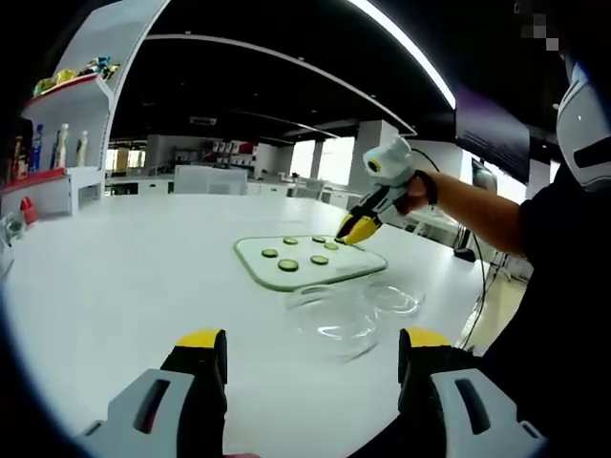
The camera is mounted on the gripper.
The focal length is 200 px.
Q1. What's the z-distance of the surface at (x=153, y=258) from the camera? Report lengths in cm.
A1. 25.8 cm

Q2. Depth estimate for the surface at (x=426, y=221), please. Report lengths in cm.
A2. 204.9 cm

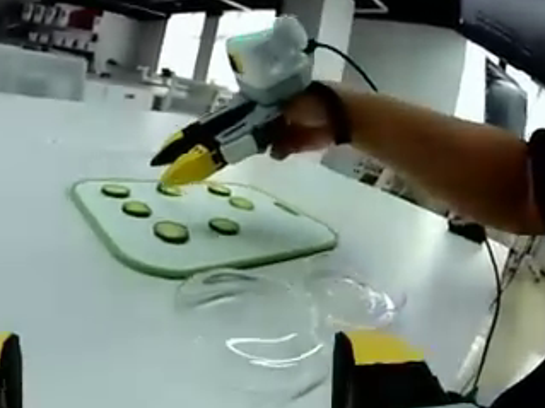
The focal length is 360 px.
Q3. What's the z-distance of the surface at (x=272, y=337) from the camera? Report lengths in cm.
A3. 23.1 cm

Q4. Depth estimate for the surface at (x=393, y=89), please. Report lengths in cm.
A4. 495.5 cm

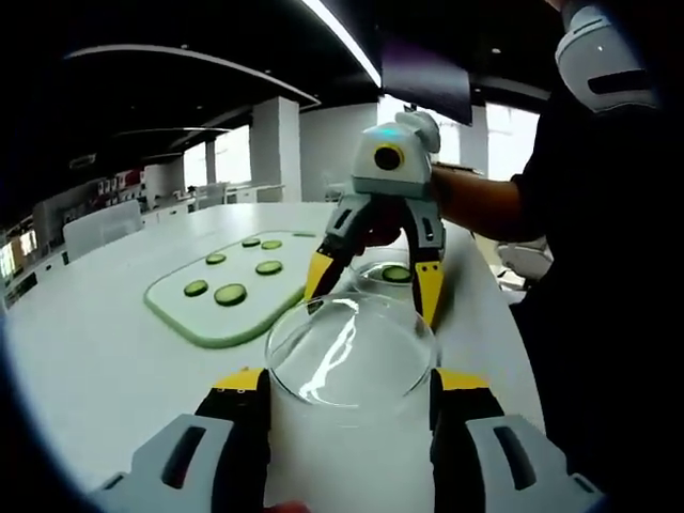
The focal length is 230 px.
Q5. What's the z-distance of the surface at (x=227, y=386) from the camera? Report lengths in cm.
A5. 7.9 cm

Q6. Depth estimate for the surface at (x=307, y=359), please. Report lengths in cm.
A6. 12.8 cm

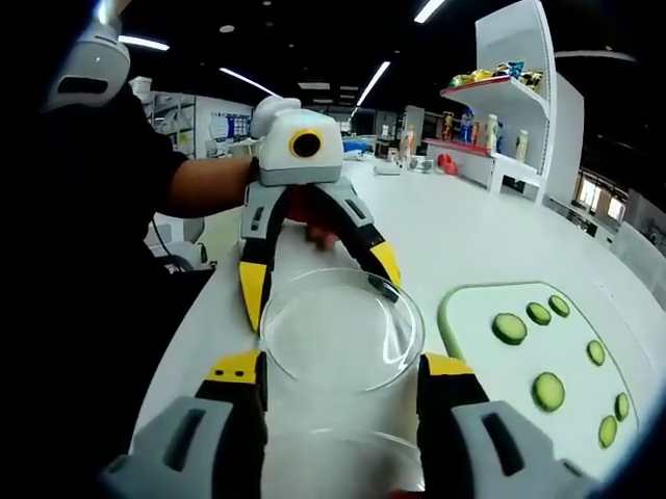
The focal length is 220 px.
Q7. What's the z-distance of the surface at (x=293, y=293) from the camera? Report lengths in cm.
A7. 17.4 cm

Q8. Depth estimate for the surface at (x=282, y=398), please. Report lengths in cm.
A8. 9.6 cm

